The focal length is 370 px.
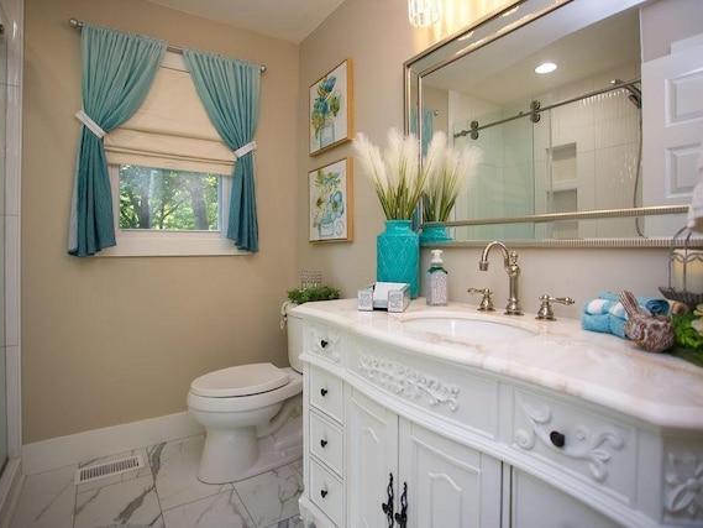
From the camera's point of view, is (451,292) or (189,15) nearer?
(451,292)

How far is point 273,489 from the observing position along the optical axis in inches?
65.0

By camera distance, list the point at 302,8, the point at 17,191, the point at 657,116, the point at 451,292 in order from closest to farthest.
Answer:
the point at 657,116 → the point at 451,292 → the point at 17,191 → the point at 302,8

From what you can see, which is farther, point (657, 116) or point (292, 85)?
point (292, 85)

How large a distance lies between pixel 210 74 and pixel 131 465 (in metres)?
2.12

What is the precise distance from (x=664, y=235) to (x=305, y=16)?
2.10 m

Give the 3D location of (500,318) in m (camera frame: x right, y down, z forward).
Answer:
(0.43, 0.16, 1.08)

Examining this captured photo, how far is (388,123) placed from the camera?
1.69 metres

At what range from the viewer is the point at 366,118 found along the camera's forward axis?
1820mm

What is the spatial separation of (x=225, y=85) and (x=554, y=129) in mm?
1821

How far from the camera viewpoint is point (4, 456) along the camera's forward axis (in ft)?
5.40

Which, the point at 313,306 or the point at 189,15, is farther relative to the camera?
the point at 189,15

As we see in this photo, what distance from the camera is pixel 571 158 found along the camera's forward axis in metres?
1.08

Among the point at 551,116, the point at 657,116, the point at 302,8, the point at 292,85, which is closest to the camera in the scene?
the point at 657,116

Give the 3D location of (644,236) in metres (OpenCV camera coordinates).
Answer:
(0.71, -0.07, 0.91)

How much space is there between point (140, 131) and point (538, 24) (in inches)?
74.5

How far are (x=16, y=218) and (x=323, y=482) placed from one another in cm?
180

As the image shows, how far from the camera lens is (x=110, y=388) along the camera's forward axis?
1941 mm

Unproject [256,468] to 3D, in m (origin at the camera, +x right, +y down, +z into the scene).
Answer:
(-0.45, 0.97, 1.77)

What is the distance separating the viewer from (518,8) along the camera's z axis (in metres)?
1.18

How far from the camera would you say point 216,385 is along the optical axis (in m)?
1.70

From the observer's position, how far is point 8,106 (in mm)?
1674

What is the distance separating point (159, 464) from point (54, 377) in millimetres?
669
